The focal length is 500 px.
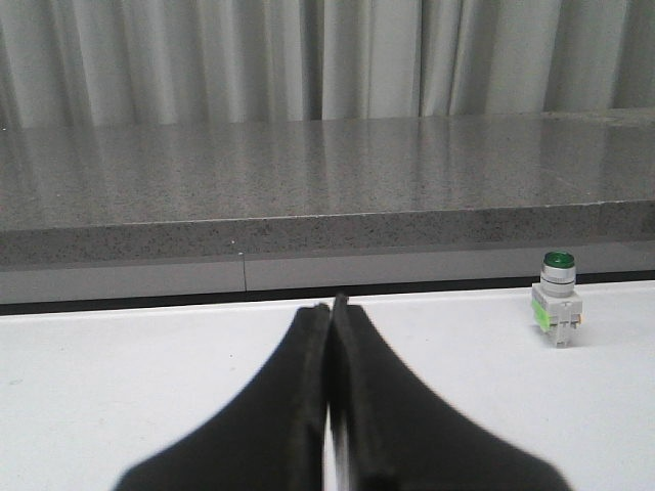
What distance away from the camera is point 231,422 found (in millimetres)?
68

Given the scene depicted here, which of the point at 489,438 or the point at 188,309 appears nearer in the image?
the point at 489,438

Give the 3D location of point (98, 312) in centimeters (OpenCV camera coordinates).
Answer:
(-24.1, 9.4, 53.1)

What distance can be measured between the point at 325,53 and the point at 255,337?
2.468 ft

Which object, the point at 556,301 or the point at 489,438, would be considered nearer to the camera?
the point at 489,438

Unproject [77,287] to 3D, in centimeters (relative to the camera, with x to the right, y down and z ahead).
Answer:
(-26.5, 6.9, 53.3)

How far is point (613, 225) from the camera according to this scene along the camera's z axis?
1.724 ft

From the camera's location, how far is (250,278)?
1.783 ft

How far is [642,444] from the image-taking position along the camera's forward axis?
34.0 centimetres

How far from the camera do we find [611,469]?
323 millimetres

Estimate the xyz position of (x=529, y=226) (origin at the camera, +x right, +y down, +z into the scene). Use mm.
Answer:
(208, 4, 521)

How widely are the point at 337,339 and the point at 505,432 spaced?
1.014 ft

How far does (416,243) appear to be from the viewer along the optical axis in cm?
52.4

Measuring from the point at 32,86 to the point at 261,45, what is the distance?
491 millimetres

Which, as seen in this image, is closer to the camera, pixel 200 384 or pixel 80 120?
pixel 200 384

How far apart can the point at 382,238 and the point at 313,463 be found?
1.493 ft

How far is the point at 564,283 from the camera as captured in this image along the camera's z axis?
42.8cm

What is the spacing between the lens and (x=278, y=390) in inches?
3.08

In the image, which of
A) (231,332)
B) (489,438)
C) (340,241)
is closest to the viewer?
(489,438)

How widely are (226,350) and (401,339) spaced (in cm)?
16.1

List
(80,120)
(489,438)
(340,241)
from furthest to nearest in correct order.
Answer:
(80,120), (340,241), (489,438)

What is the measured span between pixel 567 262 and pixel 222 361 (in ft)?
1.013

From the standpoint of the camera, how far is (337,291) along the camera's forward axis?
55.6 centimetres
